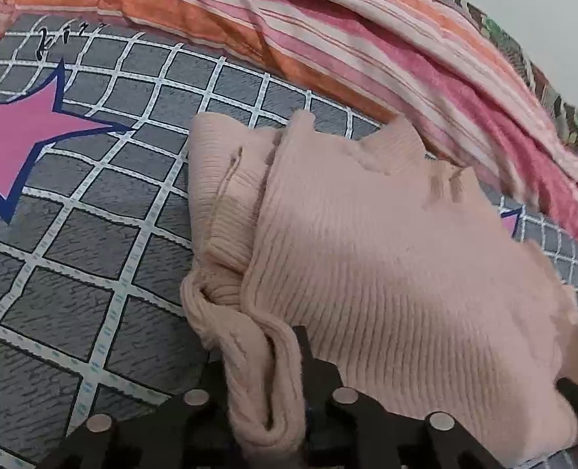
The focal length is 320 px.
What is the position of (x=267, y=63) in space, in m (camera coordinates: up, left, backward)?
(0.167, 0.019, -0.277)

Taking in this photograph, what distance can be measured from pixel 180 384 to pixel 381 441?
6.7 cm

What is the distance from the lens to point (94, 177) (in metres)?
0.149

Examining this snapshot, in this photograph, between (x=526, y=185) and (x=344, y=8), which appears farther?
(x=526, y=185)

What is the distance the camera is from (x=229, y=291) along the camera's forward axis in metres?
0.118

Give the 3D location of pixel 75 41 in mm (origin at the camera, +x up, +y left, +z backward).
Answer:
(185, 192, -204)

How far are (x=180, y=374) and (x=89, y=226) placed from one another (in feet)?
0.265

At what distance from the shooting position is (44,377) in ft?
0.230

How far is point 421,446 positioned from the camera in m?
0.063

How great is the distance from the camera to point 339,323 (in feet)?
0.406

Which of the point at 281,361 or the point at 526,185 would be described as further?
the point at 526,185

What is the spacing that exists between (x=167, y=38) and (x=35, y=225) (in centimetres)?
22.0

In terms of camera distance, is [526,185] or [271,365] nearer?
[271,365]

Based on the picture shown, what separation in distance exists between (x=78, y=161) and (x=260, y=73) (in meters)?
0.174

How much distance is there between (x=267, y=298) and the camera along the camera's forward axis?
0.118 m

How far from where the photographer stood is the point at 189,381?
9.5 cm

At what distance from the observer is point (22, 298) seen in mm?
85

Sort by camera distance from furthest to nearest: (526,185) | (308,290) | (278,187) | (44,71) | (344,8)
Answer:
(526,185) → (344,8) → (44,71) → (278,187) → (308,290)

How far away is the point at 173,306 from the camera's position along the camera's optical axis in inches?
4.52

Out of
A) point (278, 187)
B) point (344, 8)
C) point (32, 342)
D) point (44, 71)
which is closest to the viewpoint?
point (32, 342)

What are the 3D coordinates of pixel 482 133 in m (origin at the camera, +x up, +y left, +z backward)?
(0.120, -0.226, -0.307)

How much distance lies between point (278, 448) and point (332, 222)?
0.349 feet

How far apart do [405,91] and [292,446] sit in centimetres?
32.2
